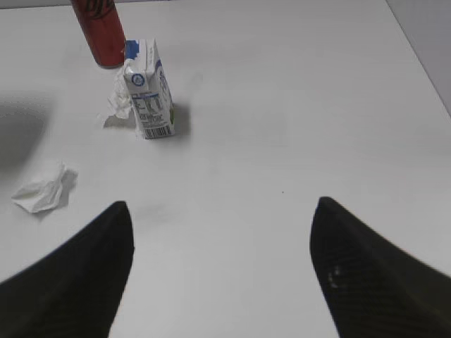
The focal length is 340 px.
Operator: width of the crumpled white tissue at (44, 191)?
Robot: 0.038 meters.
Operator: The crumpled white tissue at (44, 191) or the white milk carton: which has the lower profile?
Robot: The crumpled white tissue.
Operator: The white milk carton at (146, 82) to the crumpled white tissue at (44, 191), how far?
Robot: 0.160 meters.
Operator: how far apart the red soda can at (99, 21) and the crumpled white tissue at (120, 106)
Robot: 0.127 meters.
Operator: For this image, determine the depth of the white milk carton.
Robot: 0.374 meters.
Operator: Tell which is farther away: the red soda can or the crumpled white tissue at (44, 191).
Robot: The red soda can.
